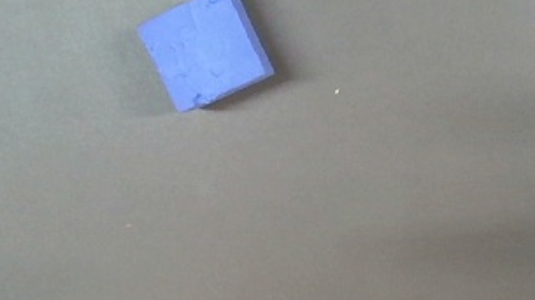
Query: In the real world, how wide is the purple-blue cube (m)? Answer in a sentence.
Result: I'd estimate 0.065 metres.
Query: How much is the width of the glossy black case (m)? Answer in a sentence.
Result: No glossy black case in view, so I can't say.
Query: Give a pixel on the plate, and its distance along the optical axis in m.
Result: I don't see the plate anywhere in the frame.
